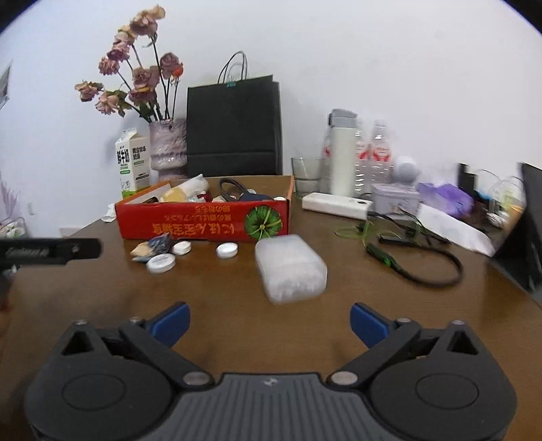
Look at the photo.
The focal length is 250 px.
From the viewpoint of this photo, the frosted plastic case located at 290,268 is 10 inches away.
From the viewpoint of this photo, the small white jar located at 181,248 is 15 inches away.
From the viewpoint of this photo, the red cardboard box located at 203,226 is 16 inches away.
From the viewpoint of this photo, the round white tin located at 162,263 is 13 inches away.
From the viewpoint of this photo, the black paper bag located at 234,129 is 23 inches away.
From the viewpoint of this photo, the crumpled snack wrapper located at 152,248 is 14 inches away.
